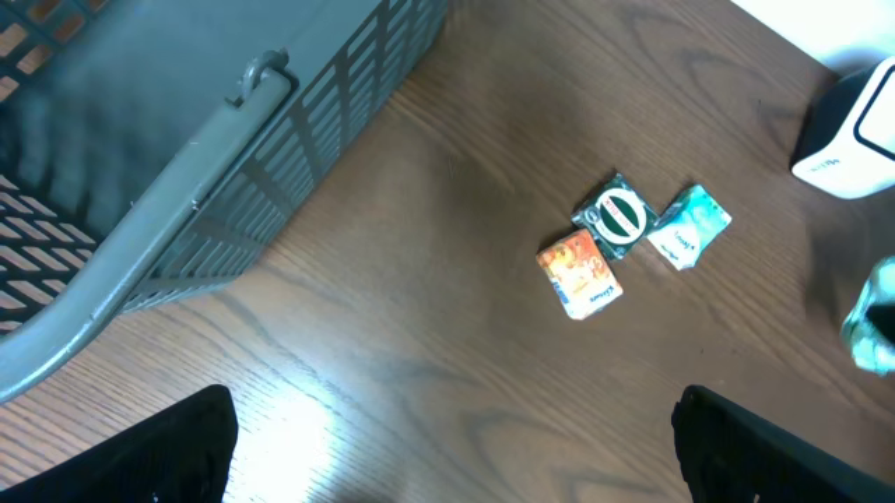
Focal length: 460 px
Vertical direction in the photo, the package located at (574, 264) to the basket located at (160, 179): up.
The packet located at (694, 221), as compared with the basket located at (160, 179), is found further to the right in the image.
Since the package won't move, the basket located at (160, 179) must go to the right in the image to meet it.
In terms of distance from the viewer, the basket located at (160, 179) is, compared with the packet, closer.
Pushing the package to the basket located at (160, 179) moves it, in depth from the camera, closer
